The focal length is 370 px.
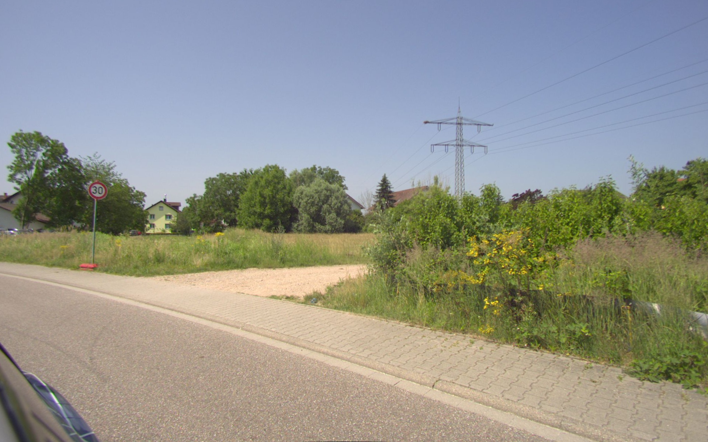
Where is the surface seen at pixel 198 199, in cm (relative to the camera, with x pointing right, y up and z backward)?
(-2702, 354, -6609)

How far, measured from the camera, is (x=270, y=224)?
5365cm

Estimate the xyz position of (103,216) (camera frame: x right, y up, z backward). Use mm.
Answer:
(-40351, 531, -60521)

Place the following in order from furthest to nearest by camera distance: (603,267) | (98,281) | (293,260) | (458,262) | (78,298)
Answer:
(293,260) > (98,281) > (78,298) > (458,262) > (603,267)

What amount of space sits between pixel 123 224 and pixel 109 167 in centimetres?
946

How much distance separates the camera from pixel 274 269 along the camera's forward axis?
12369 mm

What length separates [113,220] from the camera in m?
60.8

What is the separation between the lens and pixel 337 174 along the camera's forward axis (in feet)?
229

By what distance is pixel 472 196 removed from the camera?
23.5ft

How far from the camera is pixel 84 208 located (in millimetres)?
64420

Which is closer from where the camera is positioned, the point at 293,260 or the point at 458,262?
the point at 458,262

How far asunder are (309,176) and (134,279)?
56.8 metres

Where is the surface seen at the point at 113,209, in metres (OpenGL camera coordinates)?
(-39.50, 1.77, -61.90)

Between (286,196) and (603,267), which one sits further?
(286,196)

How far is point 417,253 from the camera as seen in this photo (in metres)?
6.07

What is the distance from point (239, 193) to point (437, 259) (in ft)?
197

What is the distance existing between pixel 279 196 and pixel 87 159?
34076mm

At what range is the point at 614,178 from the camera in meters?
5.77

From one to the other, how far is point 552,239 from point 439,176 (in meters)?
59.9

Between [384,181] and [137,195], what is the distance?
165 ft

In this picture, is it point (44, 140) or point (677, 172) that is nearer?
point (677, 172)

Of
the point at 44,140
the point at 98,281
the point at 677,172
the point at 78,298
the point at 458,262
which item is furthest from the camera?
the point at 44,140

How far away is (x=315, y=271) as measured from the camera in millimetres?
12459
